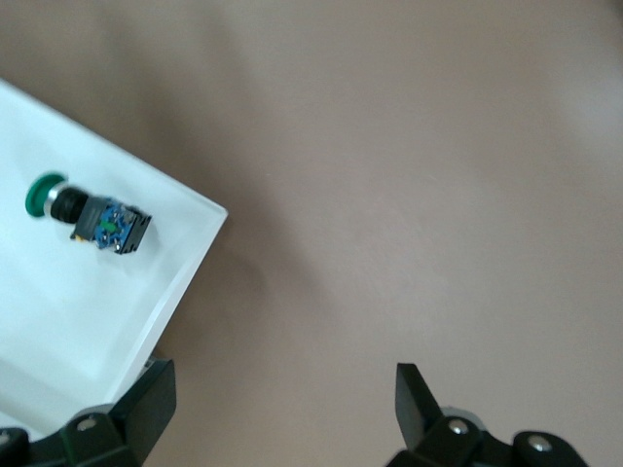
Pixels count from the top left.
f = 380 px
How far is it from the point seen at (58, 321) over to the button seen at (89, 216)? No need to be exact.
5 inches

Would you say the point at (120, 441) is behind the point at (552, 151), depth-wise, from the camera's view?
no

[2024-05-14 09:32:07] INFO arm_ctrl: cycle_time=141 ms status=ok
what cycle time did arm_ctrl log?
141 ms

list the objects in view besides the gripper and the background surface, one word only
button, tray

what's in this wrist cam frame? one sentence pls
A green push button with a black and blue contact block lies in a white tray at the left, with black gripper fingers at the bottom edge and a plain beige-grey surface around.

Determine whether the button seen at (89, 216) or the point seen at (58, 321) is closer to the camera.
the button

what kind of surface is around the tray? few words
plain beige-grey surface

